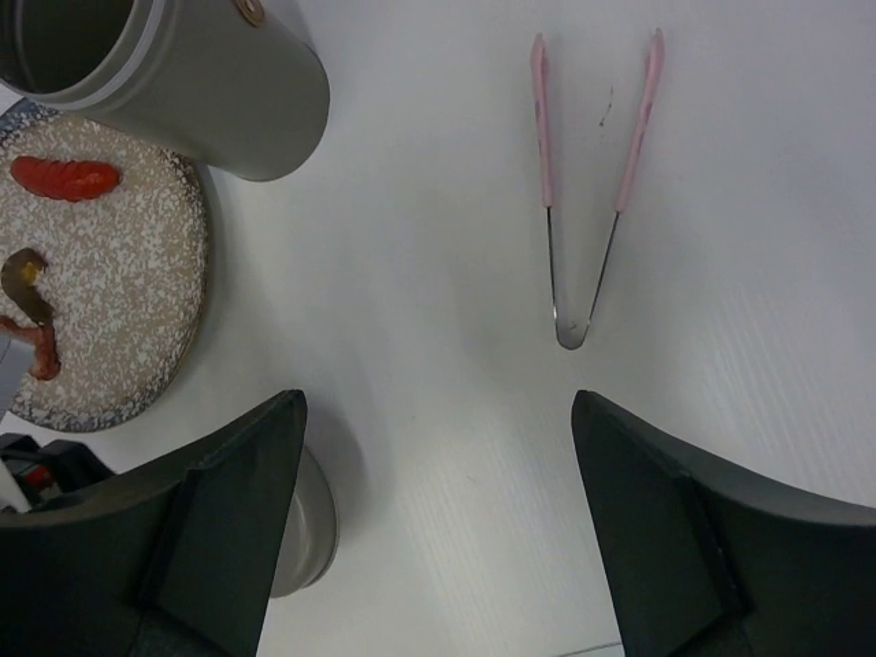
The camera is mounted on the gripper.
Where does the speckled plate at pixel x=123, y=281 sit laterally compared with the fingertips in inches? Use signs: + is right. -9.7
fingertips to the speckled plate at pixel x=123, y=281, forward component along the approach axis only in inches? 8.6
